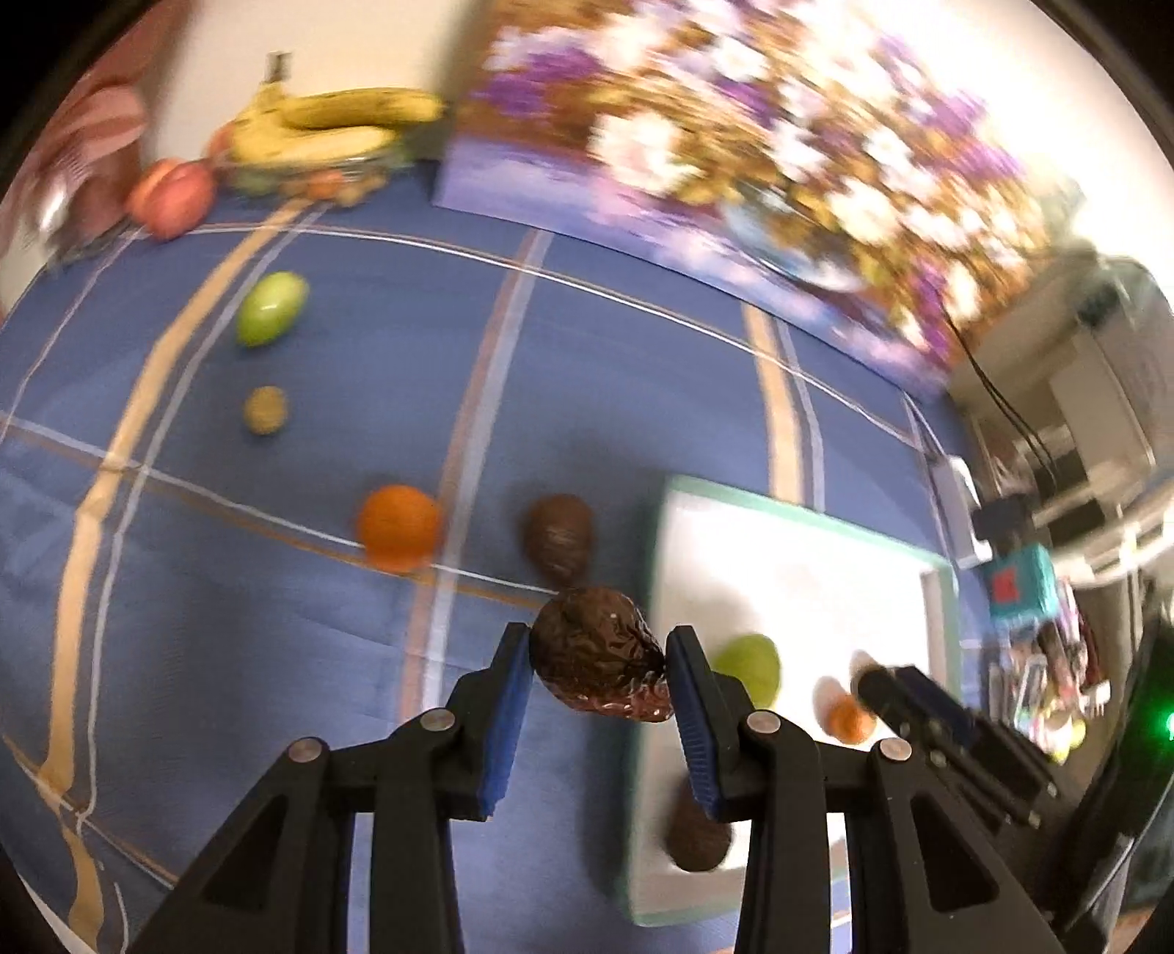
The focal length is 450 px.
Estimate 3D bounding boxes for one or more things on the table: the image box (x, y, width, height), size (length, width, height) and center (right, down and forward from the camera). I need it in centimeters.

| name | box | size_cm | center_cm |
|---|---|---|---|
| small yellow-brown fruit | [244, 386, 44, 50] | [2.4, 2.3, 1.7] | [-16.8, -3.7, 19.2] |

